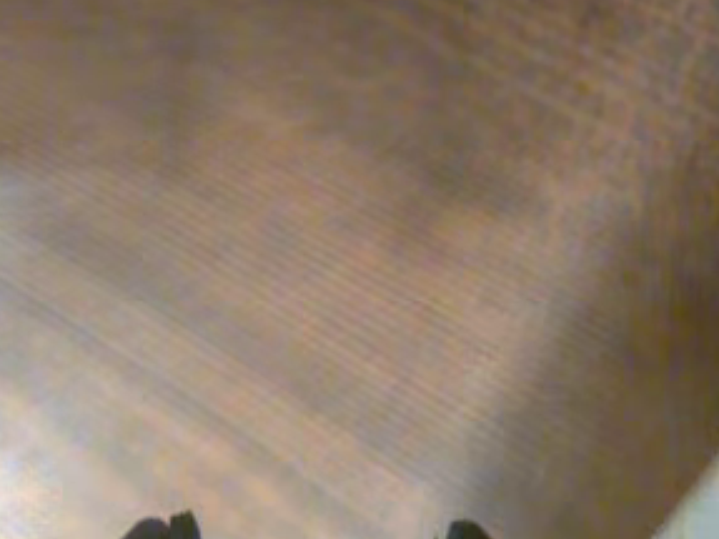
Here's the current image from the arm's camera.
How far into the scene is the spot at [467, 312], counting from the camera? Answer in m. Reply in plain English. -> I'd estimate 0.126 m.
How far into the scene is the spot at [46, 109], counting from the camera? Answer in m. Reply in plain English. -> I'd estimate 0.138 m.
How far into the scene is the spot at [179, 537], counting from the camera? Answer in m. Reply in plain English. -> I'd estimate 0.091 m.
